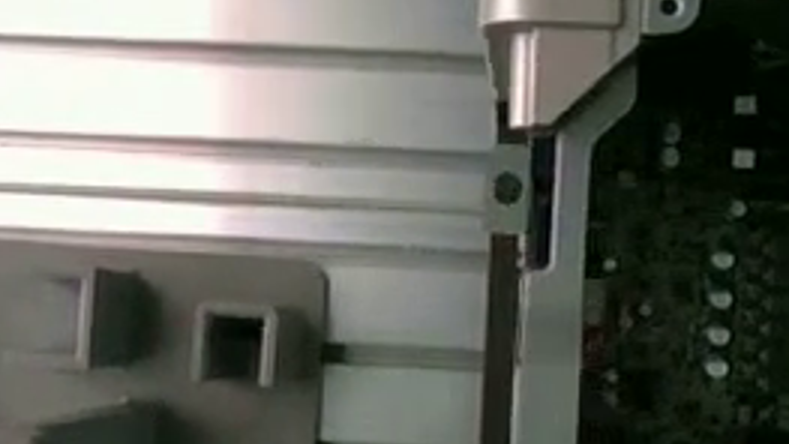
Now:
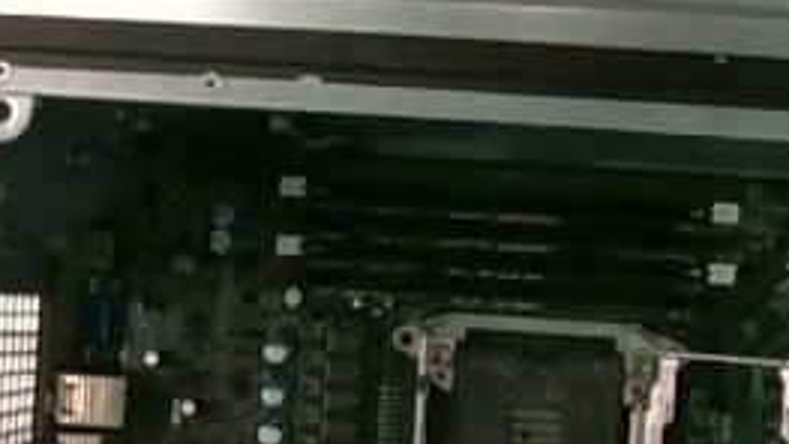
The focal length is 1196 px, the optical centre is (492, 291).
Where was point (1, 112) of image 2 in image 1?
[668, 7]
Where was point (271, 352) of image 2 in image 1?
[718, 259]
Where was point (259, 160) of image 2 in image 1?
[710, 82]
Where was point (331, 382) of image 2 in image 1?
[771, 287]
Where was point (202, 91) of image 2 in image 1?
out of view
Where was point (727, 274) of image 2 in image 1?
out of view
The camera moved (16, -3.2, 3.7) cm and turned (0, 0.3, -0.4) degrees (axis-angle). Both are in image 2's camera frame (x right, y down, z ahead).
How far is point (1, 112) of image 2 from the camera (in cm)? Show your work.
Same point in image 1: (668, 7)
Lens distortion: small
Without the rotation = (668, 7) rotated by (0, -0.3, 0.4) degrees = (664, 8)
Disparity in x = 664 − 1 = 663 px
Pixels from centre = 664 − 492 = 172 px
Depth = (focal length × move right − pixels from centre × move ahead) ÷ disparity = (1196 × 16 − 172 × 3.7) ÷ 663 = (19136 − 636.4) ÷ 663 = 18499.6 ÷ 663 = 27.9 cm
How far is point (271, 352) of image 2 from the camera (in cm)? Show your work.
Same point in image 1: (718, 259)
Lens distortion: small
Without the rotation = (718, 259) rotated by (0, -0.3, 0.4) degrees = (712, 261)
Disparity in x = 712 − 271 = 441 px
Pixels from centre = 712 − 492 = 220 px
Depth = (focal length × move right − pixels from centre × move ahead) ÷ disparity = (1196 × 16 − 220 × 3.7) ÷ 441 = (19136 − 814) ÷ 441 = 18322 ÷ 441 = 41.5 cm
